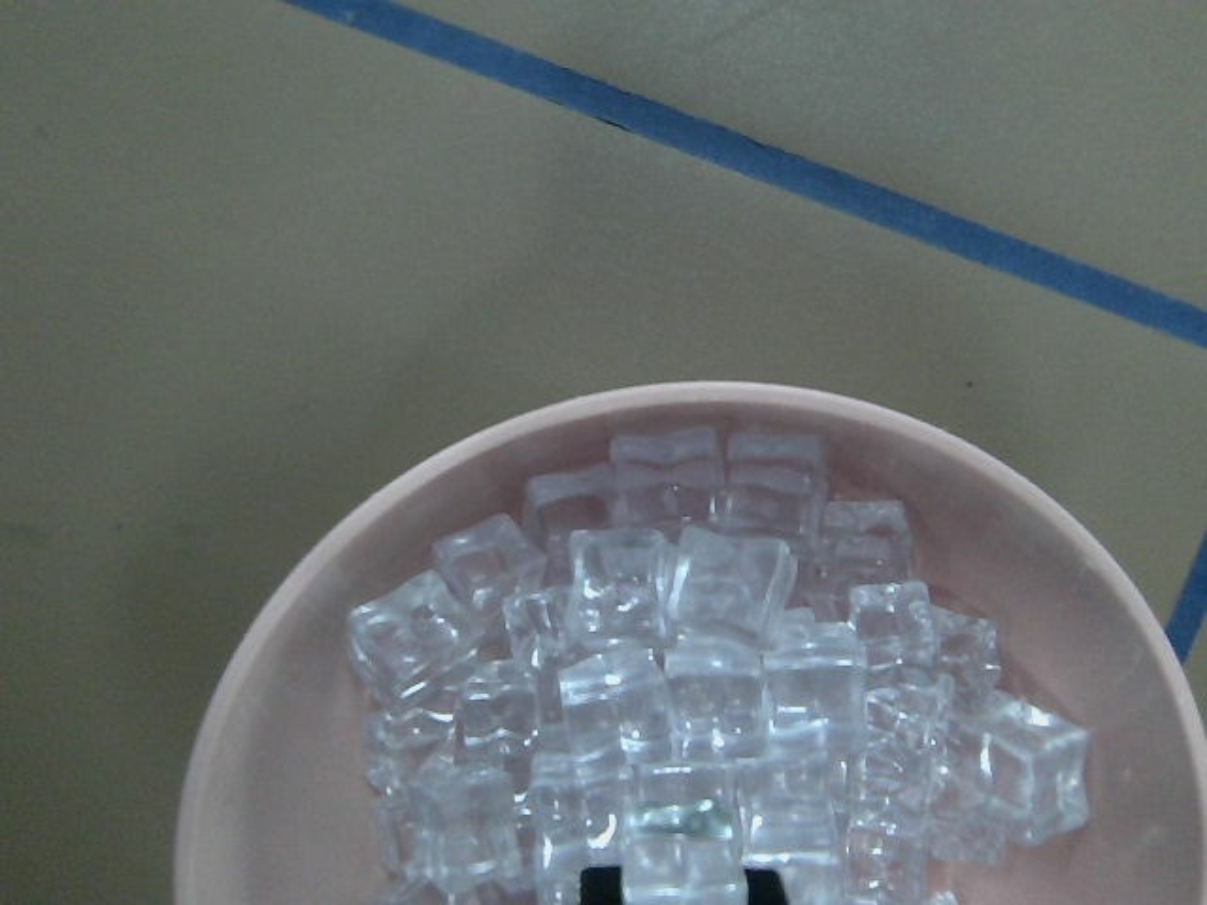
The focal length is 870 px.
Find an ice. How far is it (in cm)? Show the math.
Position in the image: (730, 585)
Edges: (673, 578), (785, 595)
Span in the image = √((785 − 673)² + (595 − 578)²) = 113 px
Actual span ≈ 2.6 cm
Distance = focal length × actual span / span in the image = 870 × 2.6 / 113 = 20.0 cm
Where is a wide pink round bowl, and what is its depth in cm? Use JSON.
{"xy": [274, 830], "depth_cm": 19.1}
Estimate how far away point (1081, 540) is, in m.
0.160
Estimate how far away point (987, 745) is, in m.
0.204
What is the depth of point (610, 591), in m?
0.196
